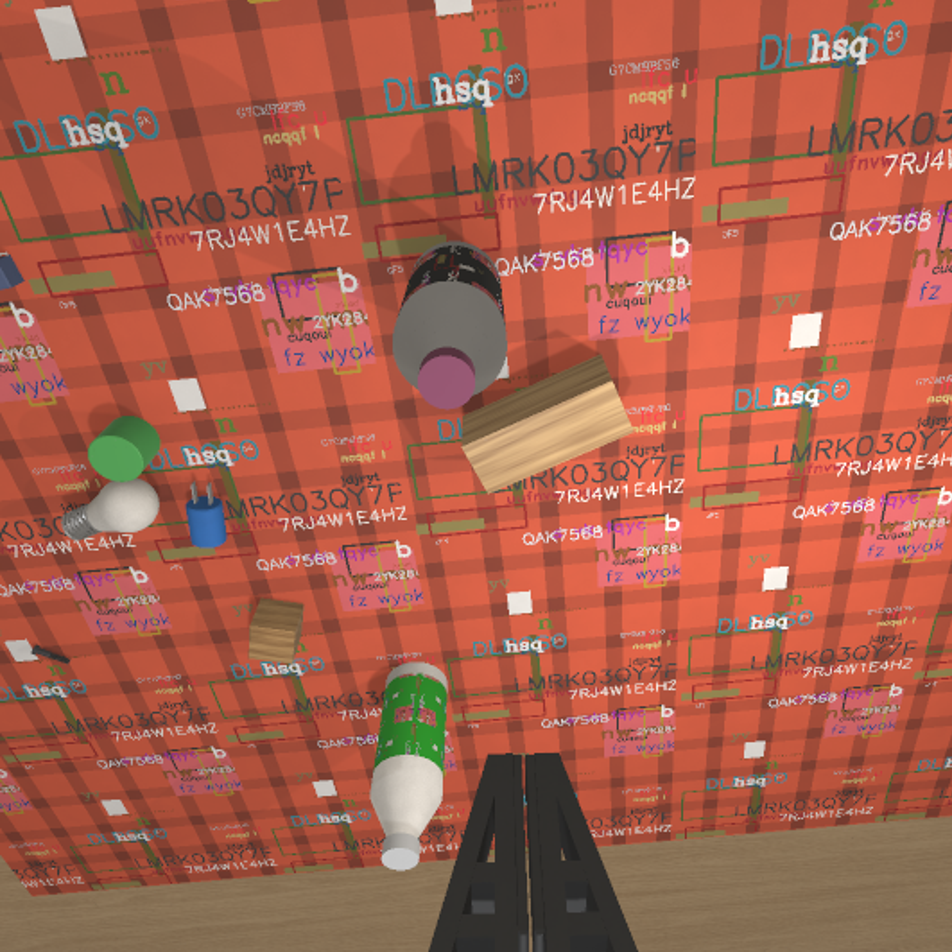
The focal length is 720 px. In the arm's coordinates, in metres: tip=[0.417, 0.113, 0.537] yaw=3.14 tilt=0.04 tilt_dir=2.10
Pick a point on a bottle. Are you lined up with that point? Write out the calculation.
Bottle: at (450, 325)
Spot straight below the gripper: (488, 243)
Gap right in the image: about -0.023 m
Gap up in the image: about -0.012 m
Image right, in the arm's axes = (cos(yaw), sin(yaw)) = (cos(3.14), sin(3.14)) = (-1.000, 0.002)
Image up, in the arm's axes = (-sin(yaw), cos(yaw)) = (-0.002, -1.000)
Move = gap right * image right + gap up * image up = -0.023 * (-1.000, 0.002) + (-0.012) * (-0.002, -1.000) = (0.023, 0.012) m
Goal = tip + move = (0.417, 0.113) + (0.023, 0.012) = (0.440, 0.125) m
Distance to move = sqrt(0.023^2 + 0.012^2) = 0.026 m
Lined up (within 0.02 m)? 0.026 >= 0.02, so no
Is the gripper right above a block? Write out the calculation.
Block: at (544, 425)
Spot straight below the gripper: (488, 243)
Gap right in the image: about 0.038 m
Gap up in the image: about -0.120 m
Image right, in the arm's axes = (cos(yaw), sin(yaw)) = (cos(3.14), sin(3.14)) = (-1.000, 0.002)
Image up, in the arm's axes = (-sin(yaw), cos(yaw)) = (-0.002, -1.000)
Move = gap right * image right + gap up * image up = 0.038 * (-1.000, 0.002) + (-0.120) * (-0.002, -1.000) = (-0.038, 0.120) m
Goal = tip + move = (0.417, 0.113) + (-0.038, 0.120) = (0.379, 0.233) m
Distance to move = sqrt((-0.038)^2 + 0.120^2) = 0.126 m
Lined up (within 0.02 m)? 0.126 >= 0.02, so no
